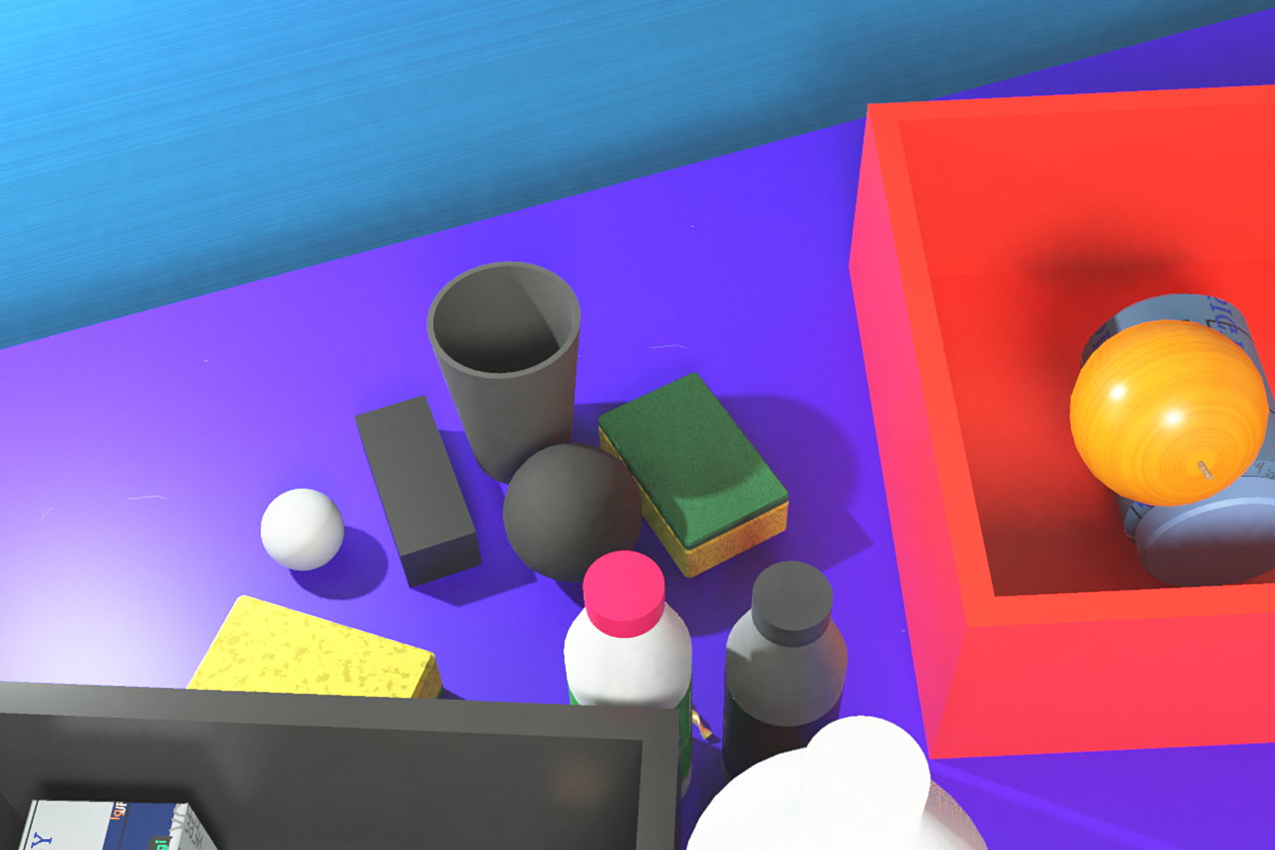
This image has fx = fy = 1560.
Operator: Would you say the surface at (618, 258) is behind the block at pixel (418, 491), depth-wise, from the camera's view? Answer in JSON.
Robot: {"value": true}
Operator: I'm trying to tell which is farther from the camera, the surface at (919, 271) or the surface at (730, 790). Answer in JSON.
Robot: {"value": "surface at (919, 271)"}
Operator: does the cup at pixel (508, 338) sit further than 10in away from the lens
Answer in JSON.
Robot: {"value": true}
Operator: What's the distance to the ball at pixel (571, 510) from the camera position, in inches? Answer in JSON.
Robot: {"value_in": 28.1}
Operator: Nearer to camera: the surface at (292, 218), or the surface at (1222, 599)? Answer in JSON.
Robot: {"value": "surface at (1222, 599)"}
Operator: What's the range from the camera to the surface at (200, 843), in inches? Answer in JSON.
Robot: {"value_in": 25.1}
